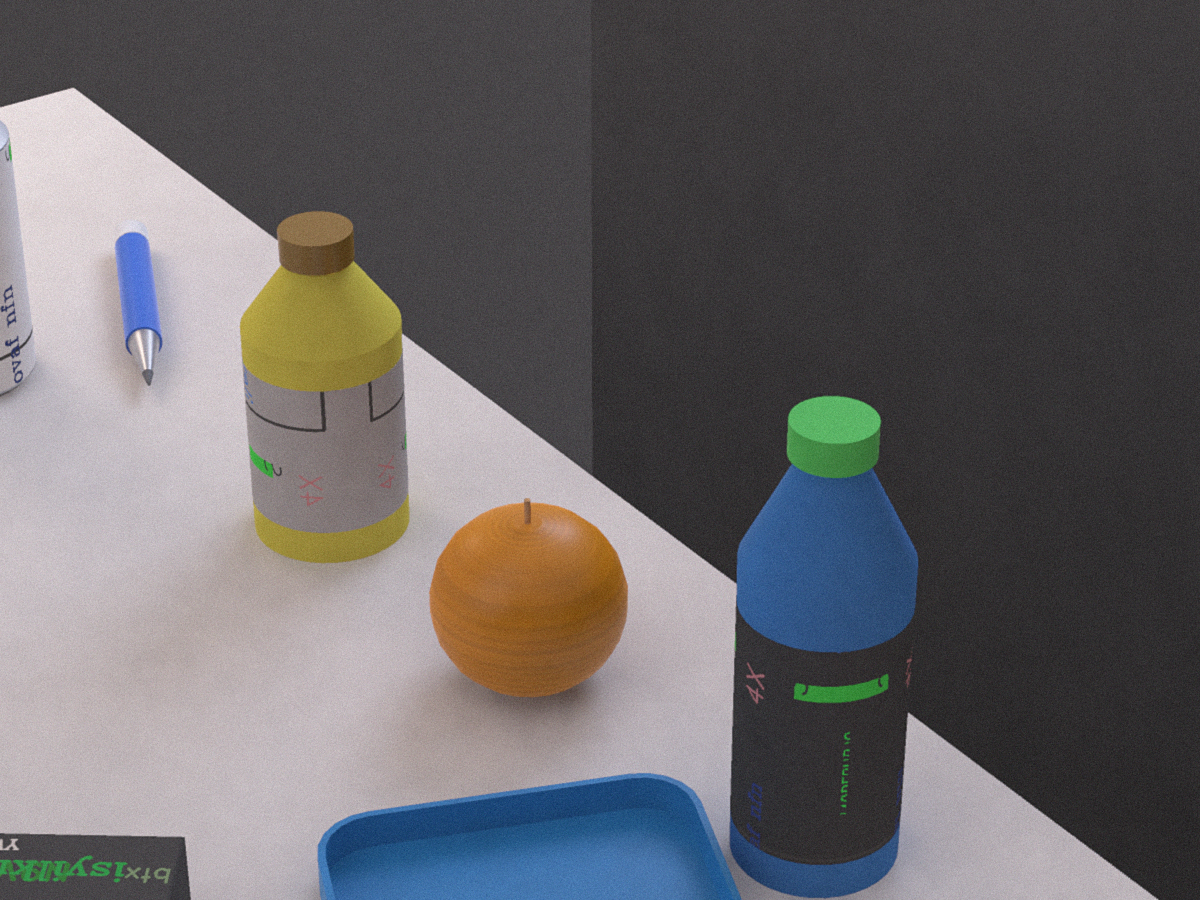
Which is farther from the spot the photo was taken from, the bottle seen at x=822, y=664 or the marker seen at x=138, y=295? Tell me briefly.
I'd go with the marker.

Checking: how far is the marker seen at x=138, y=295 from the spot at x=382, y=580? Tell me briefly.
About 25 centimetres.

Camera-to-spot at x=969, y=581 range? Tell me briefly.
Roughly 165 centimetres.

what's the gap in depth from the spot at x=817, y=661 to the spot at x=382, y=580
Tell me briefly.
Around 22 centimetres deeper.

